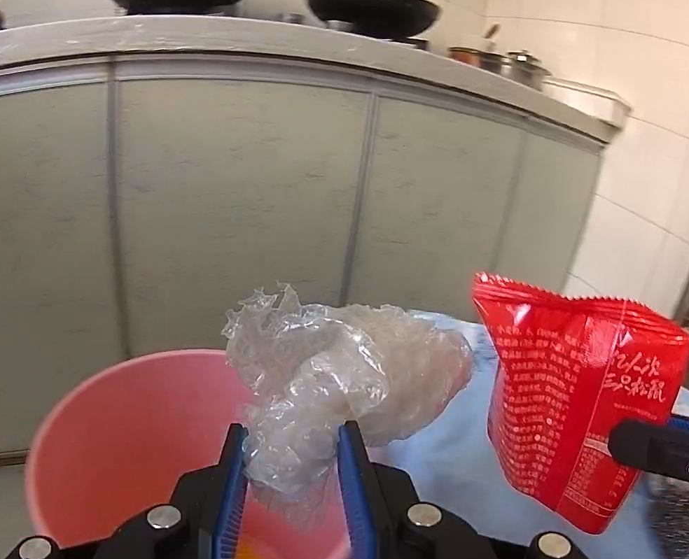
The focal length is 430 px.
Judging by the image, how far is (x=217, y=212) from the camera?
24.36 inches

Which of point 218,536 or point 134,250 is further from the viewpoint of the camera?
point 134,250

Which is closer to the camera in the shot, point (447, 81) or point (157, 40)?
point (157, 40)

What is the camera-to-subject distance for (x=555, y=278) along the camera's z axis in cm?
115.1

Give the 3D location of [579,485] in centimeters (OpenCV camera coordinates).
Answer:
(10.2, 8.2, 14.8)

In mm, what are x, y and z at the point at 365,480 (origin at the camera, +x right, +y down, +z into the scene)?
(5, 44, 88)

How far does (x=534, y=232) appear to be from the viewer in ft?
3.295

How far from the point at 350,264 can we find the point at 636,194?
81.9 centimetres

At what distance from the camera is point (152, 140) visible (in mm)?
527

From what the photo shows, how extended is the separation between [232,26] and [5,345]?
0.586 m

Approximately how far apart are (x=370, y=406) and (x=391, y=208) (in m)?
0.673

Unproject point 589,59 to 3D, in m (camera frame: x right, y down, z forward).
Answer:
(0.720, -0.649, 0.987)

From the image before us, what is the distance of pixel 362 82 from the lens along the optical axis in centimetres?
63.4

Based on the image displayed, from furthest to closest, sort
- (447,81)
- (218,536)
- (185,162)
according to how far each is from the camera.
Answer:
(447,81) > (185,162) > (218,536)

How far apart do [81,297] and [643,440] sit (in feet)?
2.199

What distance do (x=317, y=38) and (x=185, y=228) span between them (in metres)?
0.343

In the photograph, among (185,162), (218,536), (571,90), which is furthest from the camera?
(571,90)

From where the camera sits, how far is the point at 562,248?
3.610 feet

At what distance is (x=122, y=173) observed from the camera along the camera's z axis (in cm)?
52.3

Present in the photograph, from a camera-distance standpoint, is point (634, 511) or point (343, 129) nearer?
point (634, 511)

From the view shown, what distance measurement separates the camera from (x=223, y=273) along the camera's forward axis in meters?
0.668

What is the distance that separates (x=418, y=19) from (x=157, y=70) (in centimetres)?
59.6

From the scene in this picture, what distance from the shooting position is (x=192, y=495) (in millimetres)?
82
